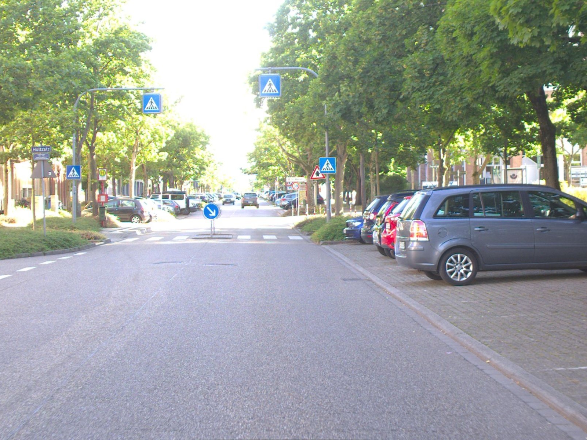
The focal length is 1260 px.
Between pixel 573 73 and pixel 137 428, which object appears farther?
pixel 573 73

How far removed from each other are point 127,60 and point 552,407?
50.4m

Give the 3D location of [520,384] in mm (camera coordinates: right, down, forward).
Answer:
(1940, 1393, 10775)

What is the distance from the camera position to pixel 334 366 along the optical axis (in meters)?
11.7

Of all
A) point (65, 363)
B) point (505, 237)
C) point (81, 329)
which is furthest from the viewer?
point (505, 237)

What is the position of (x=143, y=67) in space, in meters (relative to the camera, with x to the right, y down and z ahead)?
(-7.25, -7.36, 60.82)

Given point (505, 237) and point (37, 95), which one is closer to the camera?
point (505, 237)

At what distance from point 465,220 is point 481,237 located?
1.27 feet

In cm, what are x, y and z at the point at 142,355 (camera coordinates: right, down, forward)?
(-149, 132, 1236)

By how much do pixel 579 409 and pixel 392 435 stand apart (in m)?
1.67

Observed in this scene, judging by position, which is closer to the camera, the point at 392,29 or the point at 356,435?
the point at 356,435

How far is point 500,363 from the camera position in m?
11.7

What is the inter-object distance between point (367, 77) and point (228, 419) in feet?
85.8

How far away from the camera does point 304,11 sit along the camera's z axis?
204 ft

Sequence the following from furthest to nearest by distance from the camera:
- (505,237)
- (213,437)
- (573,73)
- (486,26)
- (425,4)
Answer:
1. (425,4)
2. (573,73)
3. (486,26)
4. (505,237)
5. (213,437)

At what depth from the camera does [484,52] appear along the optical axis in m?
24.3

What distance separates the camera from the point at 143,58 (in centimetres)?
5726

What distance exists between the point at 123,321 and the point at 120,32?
144ft

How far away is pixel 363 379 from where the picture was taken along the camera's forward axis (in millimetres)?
10747

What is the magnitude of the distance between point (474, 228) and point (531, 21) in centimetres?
514

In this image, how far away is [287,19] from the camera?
2442 inches

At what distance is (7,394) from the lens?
9924 mm

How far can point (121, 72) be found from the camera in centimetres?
6085
